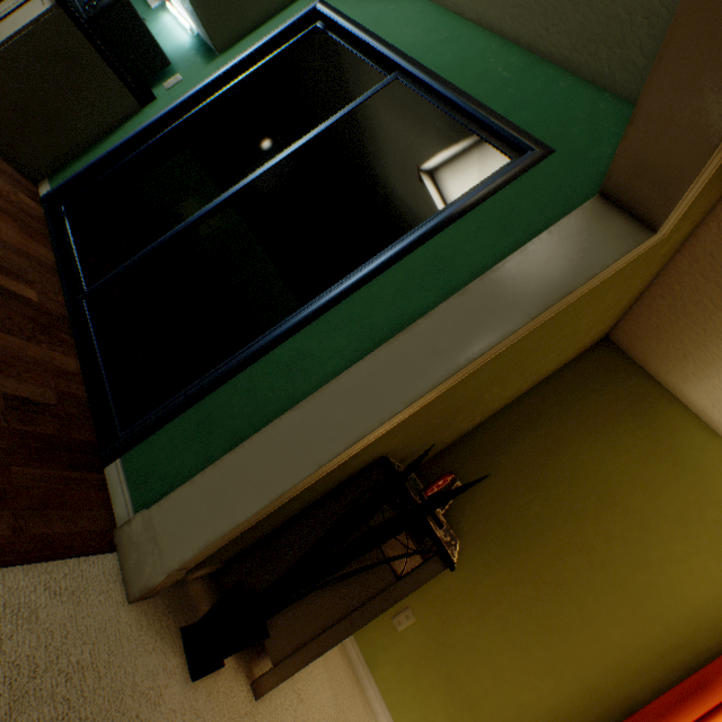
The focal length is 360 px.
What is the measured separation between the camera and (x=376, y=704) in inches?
79.9

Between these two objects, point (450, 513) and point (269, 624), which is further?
point (450, 513)

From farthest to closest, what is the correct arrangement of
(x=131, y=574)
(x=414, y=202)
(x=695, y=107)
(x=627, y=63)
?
(x=414, y=202), (x=627, y=63), (x=131, y=574), (x=695, y=107)

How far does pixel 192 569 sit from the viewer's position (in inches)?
54.1

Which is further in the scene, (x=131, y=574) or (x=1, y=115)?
(x=1, y=115)

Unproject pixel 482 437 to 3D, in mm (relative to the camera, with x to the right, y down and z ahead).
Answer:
(802, 503, 2387)

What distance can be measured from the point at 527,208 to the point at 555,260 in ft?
0.86

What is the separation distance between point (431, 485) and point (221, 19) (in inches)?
119

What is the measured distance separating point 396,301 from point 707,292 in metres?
1.42

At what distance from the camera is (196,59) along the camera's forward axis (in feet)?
7.91

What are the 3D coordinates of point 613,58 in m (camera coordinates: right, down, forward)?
(0.95, -1.14, 1.35)

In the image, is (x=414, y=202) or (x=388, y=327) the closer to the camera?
(x=388, y=327)

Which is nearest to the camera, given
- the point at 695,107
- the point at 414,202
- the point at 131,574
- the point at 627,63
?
the point at 695,107

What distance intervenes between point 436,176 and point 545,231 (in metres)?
1.73

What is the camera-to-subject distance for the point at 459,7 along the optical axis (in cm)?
182

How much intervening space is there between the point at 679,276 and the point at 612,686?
204 cm

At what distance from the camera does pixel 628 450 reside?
2.15m

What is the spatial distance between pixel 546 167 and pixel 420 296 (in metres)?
0.71

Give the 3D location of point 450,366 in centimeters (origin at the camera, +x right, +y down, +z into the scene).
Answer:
(30, 2, 119)

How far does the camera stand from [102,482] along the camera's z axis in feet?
4.53

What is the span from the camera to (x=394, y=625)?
2.14 metres

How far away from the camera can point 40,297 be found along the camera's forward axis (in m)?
1.71

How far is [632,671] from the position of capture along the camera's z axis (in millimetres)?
1812
